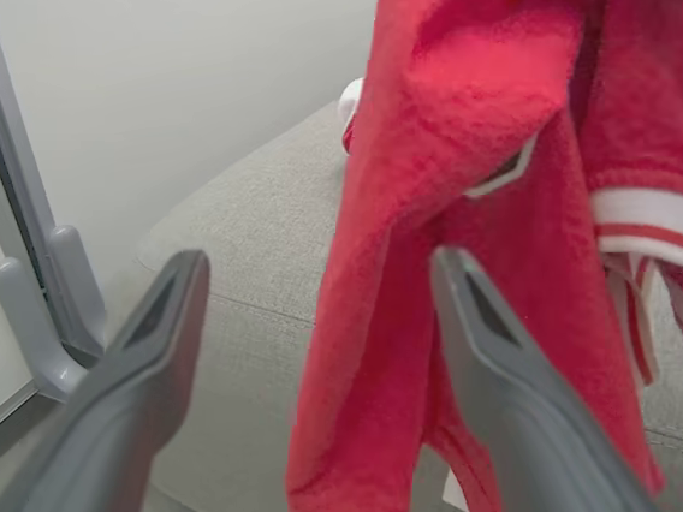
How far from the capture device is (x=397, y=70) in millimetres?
135

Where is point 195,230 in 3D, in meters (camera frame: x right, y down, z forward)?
(-0.117, -0.021, 0.472)

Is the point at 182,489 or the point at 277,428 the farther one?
the point at 182,489

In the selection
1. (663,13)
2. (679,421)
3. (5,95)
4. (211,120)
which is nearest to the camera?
(663,13)

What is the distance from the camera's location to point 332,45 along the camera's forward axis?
1211 mm

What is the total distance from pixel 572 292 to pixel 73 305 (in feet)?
2.354

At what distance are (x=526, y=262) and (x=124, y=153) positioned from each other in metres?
0.722

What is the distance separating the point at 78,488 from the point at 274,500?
1.311 feet

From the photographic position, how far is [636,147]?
0.509 feet

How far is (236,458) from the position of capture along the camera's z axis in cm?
43.7

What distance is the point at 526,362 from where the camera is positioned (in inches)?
3.05

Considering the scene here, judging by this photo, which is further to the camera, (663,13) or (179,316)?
(663,13)

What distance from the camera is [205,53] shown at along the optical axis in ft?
2.867

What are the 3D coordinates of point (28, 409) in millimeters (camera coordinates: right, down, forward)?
(-421, 207, 794)

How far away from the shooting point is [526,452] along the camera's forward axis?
6.8 cm

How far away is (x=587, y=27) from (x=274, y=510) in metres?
0.395

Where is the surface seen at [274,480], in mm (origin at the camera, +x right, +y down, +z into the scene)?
(-47, 158, 422)

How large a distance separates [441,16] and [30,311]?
69.0 centimetres

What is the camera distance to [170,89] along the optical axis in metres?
0.826

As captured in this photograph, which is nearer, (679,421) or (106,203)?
(679,421)

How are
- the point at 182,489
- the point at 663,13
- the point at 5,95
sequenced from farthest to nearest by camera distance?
the point at 5,95 > the point at 182,489 > the point at 663,13

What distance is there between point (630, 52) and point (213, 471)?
0.421 meters

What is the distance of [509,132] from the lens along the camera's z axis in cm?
13.2
